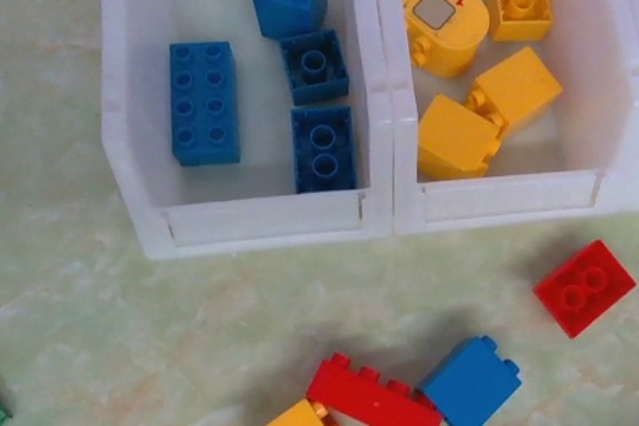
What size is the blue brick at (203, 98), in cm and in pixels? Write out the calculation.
Actual size ≈ 6.6 cm
Edge pixels: (200, 43), (207, 164)
Size in pixels = √((207 − 200)² + (164 − 43)²) = 121 px
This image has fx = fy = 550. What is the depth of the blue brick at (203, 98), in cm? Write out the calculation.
Depth = focal length × actual size / size in pixels = 550 × 6.6 / 121 = 30.0 cm
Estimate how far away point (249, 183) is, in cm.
30.3
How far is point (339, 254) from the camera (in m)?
0.302
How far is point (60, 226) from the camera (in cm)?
29.0
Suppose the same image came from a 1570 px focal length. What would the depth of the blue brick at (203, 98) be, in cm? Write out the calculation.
Depth = focal length × actual size / size in pixels = 1570 × 6.6 / 121 = 85.6 cm
